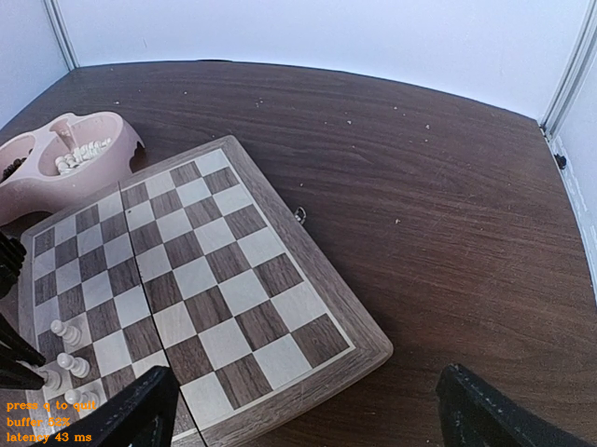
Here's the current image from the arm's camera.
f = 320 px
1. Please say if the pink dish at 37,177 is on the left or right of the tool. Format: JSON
{"answer": "left"}
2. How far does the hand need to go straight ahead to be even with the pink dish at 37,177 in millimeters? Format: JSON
{"answer_mm": 220}
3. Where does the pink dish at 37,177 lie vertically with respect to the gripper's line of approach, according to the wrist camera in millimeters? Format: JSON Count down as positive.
{"down_mm": -20}
